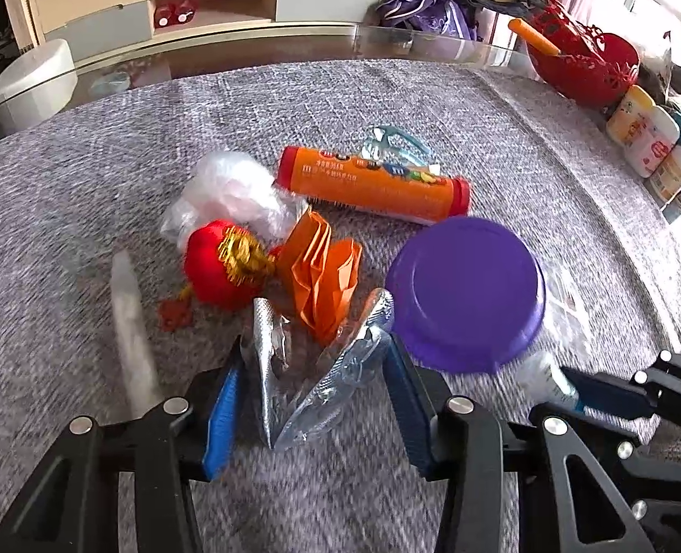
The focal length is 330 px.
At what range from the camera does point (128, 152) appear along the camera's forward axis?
0.566 ft

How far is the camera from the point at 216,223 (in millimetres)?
125

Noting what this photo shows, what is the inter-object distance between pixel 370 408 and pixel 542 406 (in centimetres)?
7.3

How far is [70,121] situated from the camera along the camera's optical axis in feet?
0.59

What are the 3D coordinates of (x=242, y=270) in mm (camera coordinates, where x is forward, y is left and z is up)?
(120, 36, 2)

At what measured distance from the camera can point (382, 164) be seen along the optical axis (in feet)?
0.52

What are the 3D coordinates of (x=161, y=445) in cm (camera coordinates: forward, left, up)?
(6.0, 4.0, -3.9)

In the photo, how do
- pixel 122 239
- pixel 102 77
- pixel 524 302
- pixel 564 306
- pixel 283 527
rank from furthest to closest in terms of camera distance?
pixel 102 77 → pixel 564 306 → pixel 122 239 → pixel 524 302 → pixel 283 527

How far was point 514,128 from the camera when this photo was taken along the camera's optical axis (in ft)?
0.86

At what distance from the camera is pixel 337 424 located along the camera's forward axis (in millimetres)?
120

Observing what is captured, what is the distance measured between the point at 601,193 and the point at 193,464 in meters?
0.37

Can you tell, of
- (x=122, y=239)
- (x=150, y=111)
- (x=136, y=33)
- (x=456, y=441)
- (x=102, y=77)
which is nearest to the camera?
(x=456, y=441)

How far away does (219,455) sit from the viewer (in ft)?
0.23

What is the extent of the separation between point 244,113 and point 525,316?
0.21 metres

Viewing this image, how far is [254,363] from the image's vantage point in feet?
0.34

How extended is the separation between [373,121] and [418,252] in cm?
13.6

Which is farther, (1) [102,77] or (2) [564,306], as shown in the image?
(1) [102,77]

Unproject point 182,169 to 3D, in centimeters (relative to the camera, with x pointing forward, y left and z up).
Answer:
(17.0, 9.2, 6.2)

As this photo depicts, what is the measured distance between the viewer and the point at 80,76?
222 millimetres

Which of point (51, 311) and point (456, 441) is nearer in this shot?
point (456, 441)

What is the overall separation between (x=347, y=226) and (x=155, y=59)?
0.28 m

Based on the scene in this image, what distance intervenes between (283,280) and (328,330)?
0.03 m

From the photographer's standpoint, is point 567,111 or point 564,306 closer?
point 564,306
